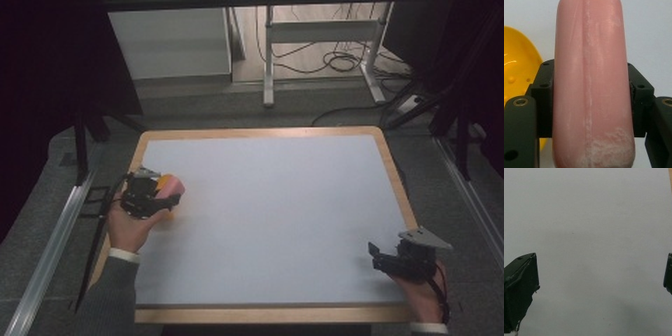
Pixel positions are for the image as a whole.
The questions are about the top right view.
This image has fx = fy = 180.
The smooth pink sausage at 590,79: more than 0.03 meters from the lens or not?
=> Yes
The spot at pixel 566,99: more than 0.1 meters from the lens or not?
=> No
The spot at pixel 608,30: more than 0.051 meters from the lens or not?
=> Yes
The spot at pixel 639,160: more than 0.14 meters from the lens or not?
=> Yes
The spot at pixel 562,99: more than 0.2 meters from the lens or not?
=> No
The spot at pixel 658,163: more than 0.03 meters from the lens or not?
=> Yes
